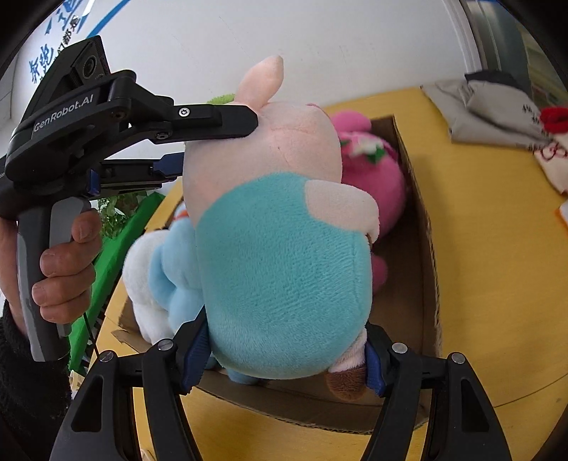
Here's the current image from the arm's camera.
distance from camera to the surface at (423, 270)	189 mm
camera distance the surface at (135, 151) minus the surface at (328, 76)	379 mm
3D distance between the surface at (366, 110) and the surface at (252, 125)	561 mm
